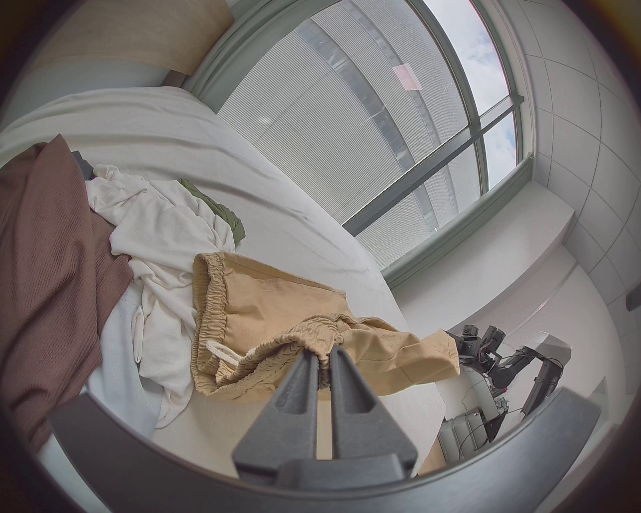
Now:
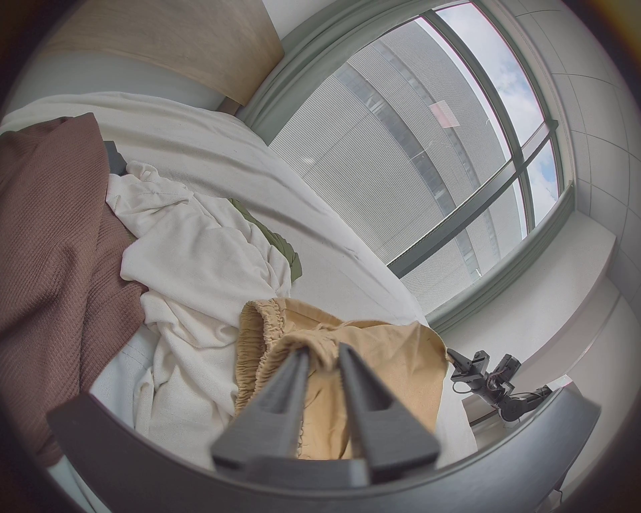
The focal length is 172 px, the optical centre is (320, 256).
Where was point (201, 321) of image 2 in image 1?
[169, 272]
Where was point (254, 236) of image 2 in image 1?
[201, 209]
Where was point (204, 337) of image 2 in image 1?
[171, 281]
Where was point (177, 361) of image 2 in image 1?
[156, 297]
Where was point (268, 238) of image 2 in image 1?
[213, 210]
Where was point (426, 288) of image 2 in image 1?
[380, 244]
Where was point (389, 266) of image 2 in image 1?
[345, 223]
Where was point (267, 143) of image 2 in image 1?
[216, 111]
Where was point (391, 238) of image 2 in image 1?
[345, 199]
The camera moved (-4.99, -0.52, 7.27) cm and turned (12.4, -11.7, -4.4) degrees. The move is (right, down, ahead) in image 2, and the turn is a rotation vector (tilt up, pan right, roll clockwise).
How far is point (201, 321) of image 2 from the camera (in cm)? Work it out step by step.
Same point in image 1: (169, 272)
Lens distortion: too large to triangulate
Depth: about 10.4 cm
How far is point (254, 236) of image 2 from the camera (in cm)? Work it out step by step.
Same point in image 1: (201, 209)
Lens distortion: too large to triangulate
Depth: about 21.9 cm
